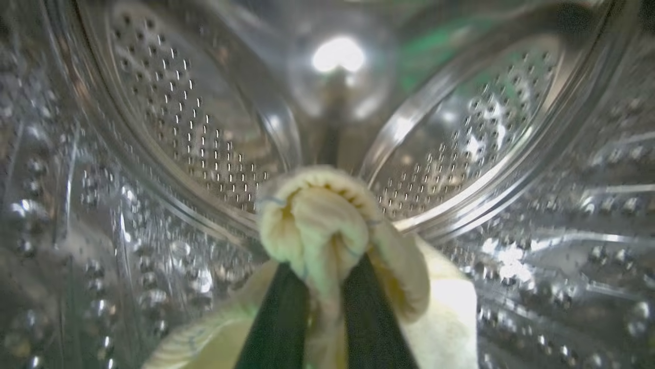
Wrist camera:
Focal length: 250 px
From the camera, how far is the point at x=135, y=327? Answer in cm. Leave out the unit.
17.0
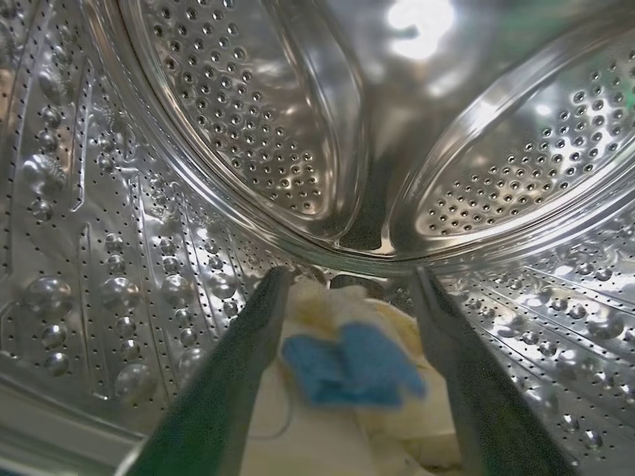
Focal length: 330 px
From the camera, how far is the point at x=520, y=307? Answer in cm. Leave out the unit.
25.7
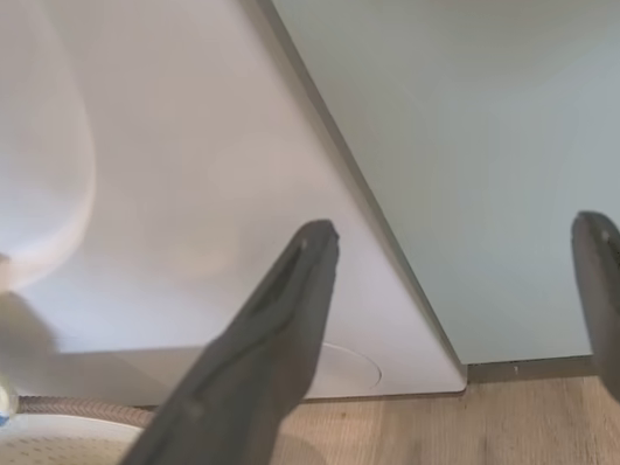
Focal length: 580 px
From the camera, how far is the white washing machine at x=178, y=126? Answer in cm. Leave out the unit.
27.2
